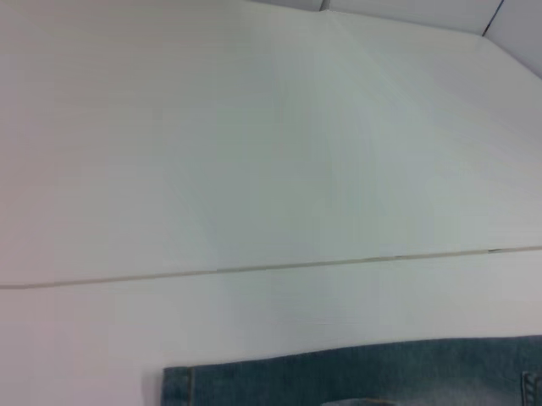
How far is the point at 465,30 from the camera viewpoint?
1.081 meters

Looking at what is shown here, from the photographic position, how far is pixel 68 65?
57.4cm

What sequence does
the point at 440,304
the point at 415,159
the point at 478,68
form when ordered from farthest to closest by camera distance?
1. the point at 478,68
2. the point at 415,159
3. the point at 440,304

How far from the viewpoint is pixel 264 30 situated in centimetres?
80.6

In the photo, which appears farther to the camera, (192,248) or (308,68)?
(308,68)

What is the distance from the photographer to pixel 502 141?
74.9cm

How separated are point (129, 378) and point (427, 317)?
0.809 ft

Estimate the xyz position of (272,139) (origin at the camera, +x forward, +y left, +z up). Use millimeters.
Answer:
(578, -8, 75)

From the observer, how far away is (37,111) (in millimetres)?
500

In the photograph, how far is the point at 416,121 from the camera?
0.717 m

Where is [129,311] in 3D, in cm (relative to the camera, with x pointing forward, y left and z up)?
(35.8, 9.4, -7.3)

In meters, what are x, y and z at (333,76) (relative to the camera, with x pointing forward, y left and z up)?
(0.752, -0.099, 0.188)

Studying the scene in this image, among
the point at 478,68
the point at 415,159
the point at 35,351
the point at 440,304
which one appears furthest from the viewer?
the point at 478,68

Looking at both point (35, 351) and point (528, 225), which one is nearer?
point (35, 351)

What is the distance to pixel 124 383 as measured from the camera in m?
0.318

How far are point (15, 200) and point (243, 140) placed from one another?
0.238 metres

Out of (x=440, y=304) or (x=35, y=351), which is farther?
(x=440, y=304)

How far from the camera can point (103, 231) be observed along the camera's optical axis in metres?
0.407

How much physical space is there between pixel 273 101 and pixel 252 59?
108mm

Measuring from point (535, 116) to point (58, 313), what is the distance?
2.650 feet

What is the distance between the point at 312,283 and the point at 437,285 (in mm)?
125

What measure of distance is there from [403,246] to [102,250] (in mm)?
278

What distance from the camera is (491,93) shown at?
88.4cm
